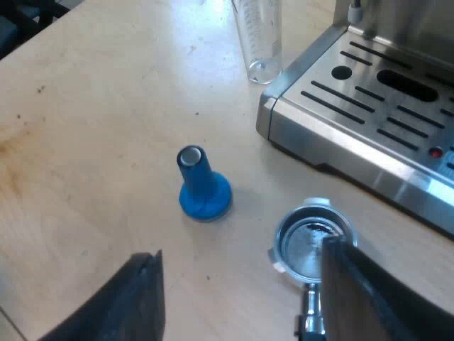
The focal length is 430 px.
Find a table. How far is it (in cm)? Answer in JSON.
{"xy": [85, 143], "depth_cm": 48.4}
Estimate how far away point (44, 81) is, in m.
0.552
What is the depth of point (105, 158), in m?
0.468
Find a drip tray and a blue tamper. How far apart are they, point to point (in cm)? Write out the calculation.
Drip tray: at (383, 106), depth ~ 37.8 cm
Blue tamper: at (203, 187), depth ~ 37.6 cm
Offset in the image plane ~ 17.0 cm
Depth offset = 37.8 - 37.6 = 0.2 cm
Total distance = sqrt(offset in the image plane**2 + depth offset**2) = sqrt(17.0**2 + 0.2**2) = 17.0 cm
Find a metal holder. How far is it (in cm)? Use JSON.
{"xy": [312, 241], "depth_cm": 33.0}
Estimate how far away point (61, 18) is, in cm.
62.3
